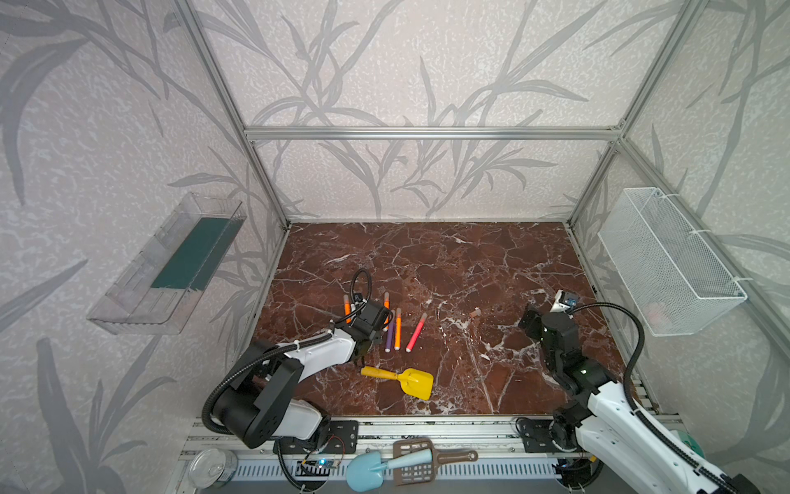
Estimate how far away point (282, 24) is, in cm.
75.9
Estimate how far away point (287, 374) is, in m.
0.446
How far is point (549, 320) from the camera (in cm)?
63.9
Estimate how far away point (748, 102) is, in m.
0.626
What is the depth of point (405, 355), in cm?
89.4
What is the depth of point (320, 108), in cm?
92.2
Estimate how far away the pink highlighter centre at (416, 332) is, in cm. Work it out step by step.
Edges: (407, 352), (426, 313)
True span ≈ 13.4 cm
Span in the image = sqrt((426 - 407)^2 + (352 - 313)^2) = 43 px
Focal length ≈ 300 px
Distance = focal length * true span / span in the image = 300 * 13.4 / 43 = 93.5 cm
